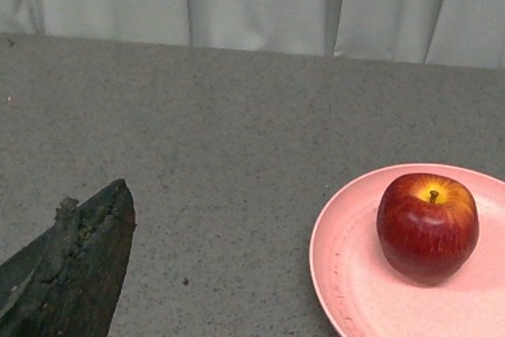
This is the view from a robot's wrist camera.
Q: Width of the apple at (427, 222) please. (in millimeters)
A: 76 mm.
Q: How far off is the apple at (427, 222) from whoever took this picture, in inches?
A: 15.5 in.
